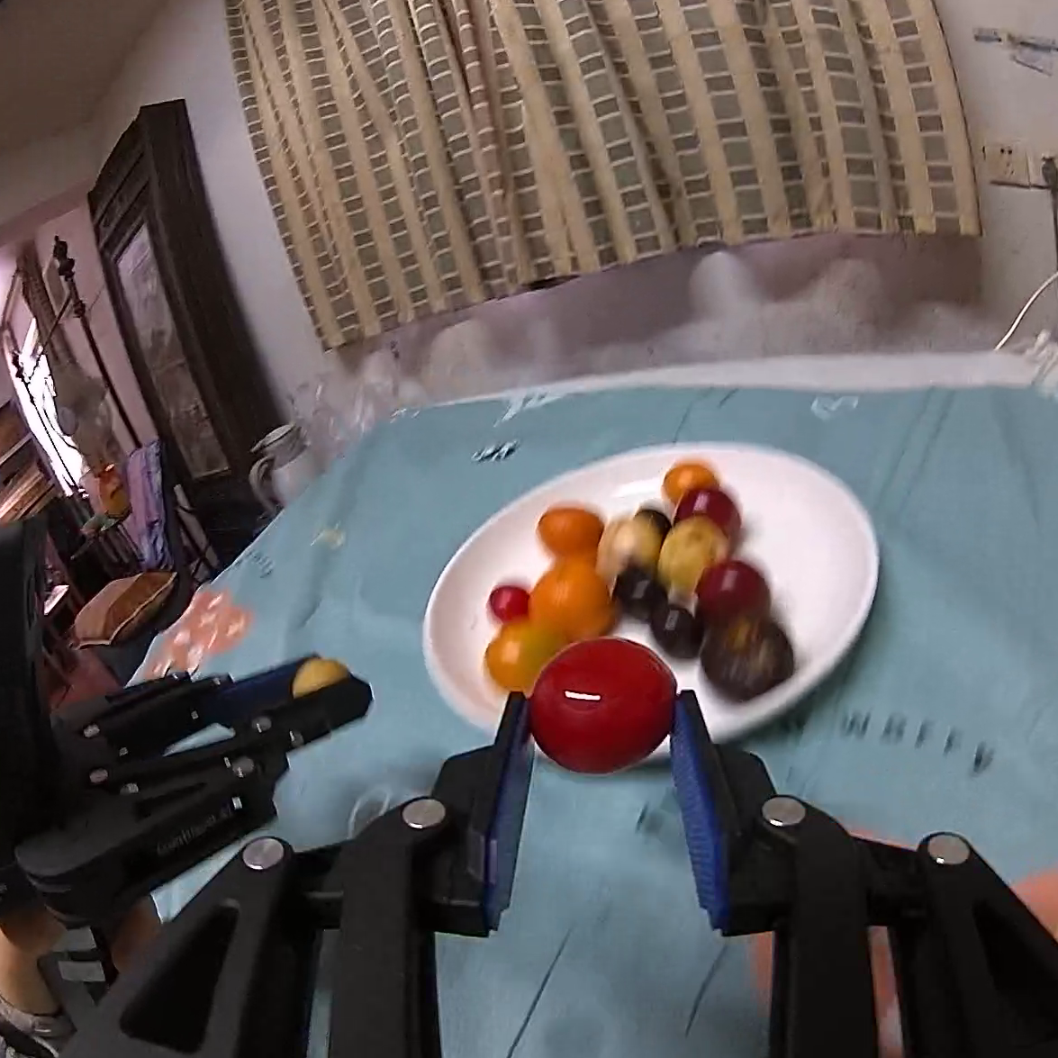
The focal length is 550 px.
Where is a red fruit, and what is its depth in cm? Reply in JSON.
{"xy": [600, 716], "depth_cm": 10.9}
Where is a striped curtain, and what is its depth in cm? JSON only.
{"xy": [595, 115], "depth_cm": 68.1}
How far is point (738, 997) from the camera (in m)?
0.14
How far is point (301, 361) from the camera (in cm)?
135.1
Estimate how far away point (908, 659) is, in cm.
23.6
